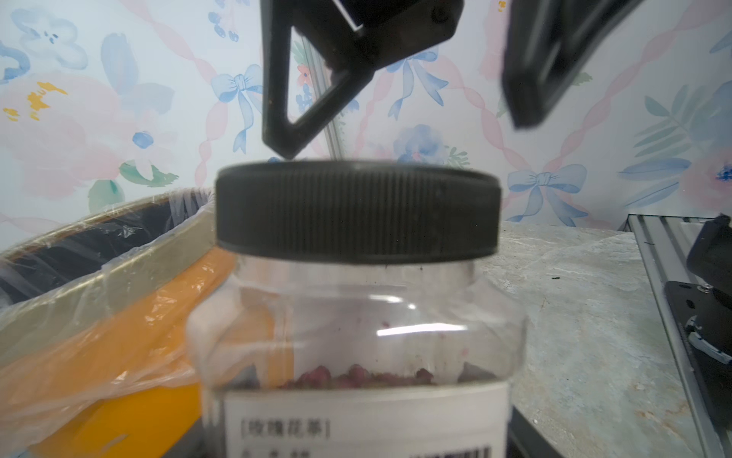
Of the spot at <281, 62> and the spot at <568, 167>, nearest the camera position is the spot at <281, 62>.
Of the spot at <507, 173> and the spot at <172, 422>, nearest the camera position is the spot at <172, 422>.
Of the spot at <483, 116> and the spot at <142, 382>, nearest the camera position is the spot at <142, 382>.
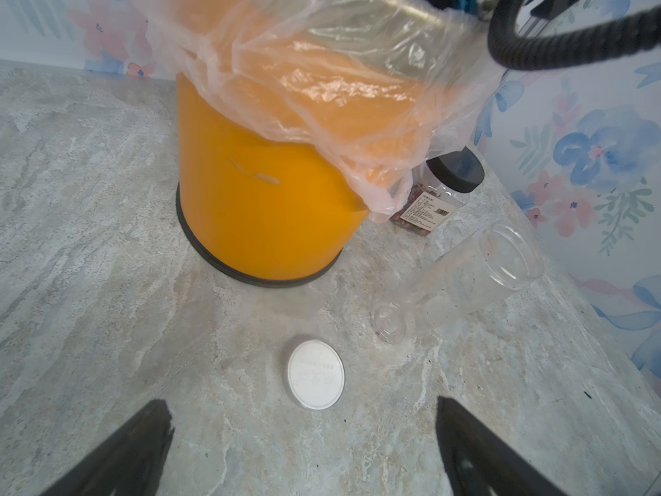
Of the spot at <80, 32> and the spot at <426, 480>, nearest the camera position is the spot at <426, 480>.
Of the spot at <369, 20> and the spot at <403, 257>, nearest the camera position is the spot at <369, 20>.
